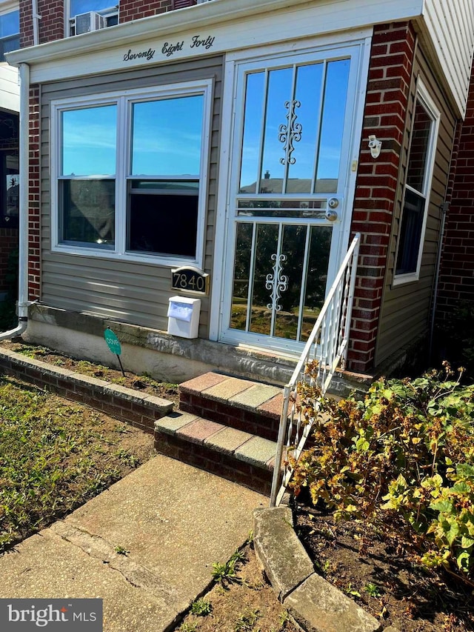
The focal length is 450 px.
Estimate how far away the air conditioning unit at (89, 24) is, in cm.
505.1
